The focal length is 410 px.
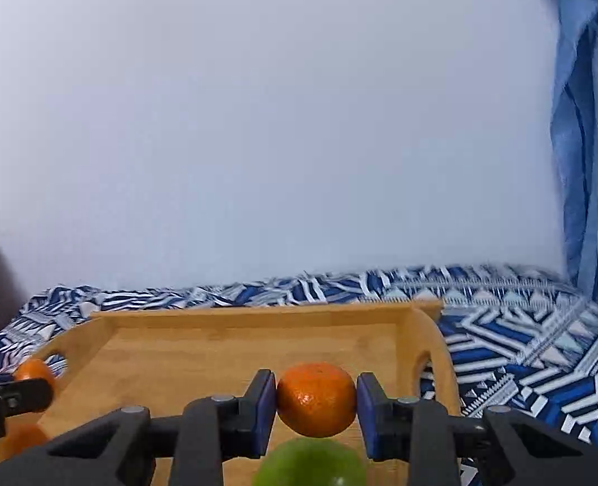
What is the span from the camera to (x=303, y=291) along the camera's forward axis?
48.8 cm

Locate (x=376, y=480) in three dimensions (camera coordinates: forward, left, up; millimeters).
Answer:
(207, -44, -134)

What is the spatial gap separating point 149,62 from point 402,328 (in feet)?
1.479

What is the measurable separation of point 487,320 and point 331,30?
37.4 centimetres

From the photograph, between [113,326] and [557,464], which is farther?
[113,326]

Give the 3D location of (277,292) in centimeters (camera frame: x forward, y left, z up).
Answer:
(49.4, 2.6, -5.9)

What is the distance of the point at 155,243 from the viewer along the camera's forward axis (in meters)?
0.585

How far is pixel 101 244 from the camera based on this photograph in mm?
594

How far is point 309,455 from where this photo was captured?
0.167 meters

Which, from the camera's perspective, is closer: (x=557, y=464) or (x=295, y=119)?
(x=557, y=464)

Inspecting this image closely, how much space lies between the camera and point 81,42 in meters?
0.484

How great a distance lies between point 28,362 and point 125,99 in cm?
40.3

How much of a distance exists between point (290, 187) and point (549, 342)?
36.0 cm

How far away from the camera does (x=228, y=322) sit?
0.390m

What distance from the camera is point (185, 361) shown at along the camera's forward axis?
0.348m

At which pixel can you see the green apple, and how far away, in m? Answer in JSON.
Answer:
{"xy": [310, 468], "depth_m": 0.162}

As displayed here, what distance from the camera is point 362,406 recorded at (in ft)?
0.385

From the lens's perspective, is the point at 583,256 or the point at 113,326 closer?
the point at 113,326
